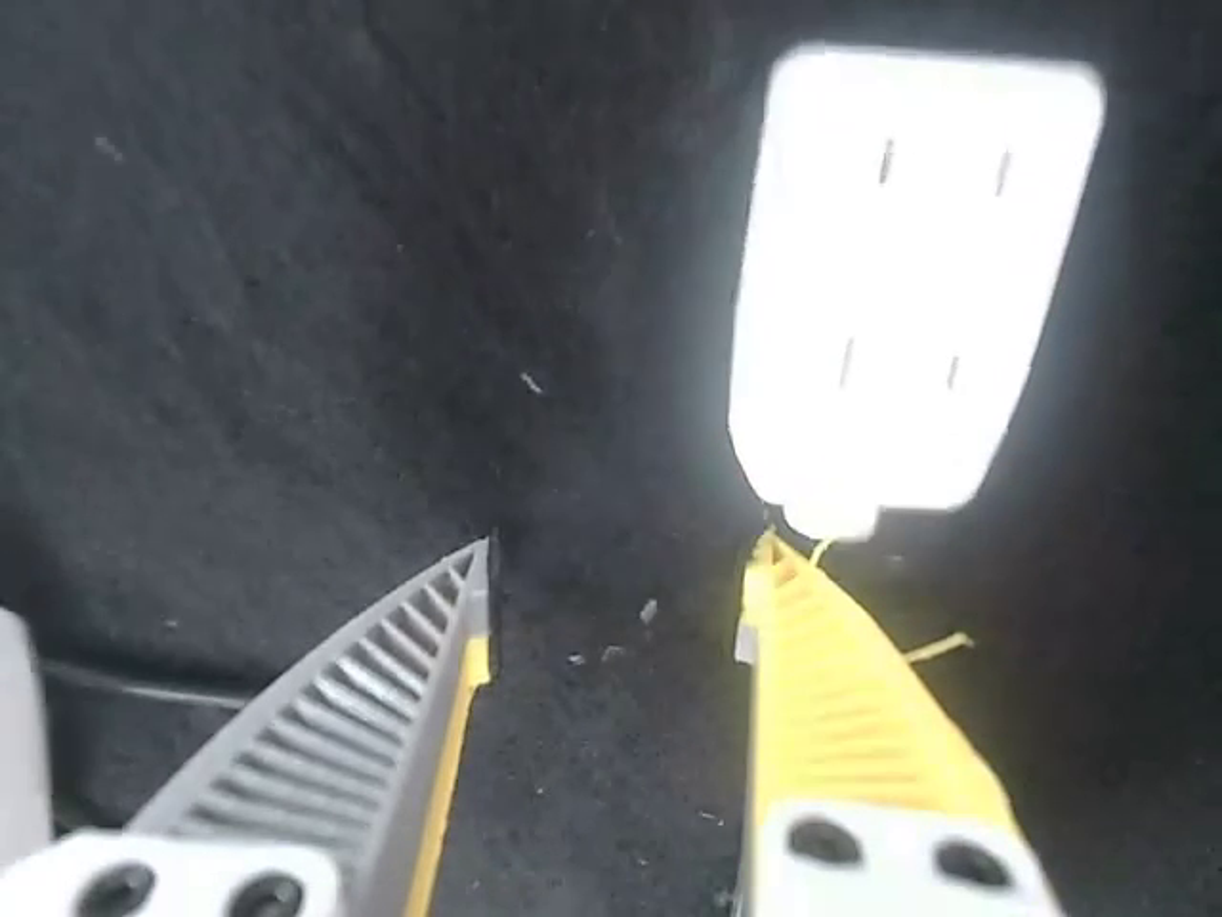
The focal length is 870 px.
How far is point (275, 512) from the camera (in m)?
0.129
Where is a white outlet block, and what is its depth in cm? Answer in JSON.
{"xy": [923, 176], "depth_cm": 10.9}
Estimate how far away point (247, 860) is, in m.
0.070
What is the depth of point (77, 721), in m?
0.143
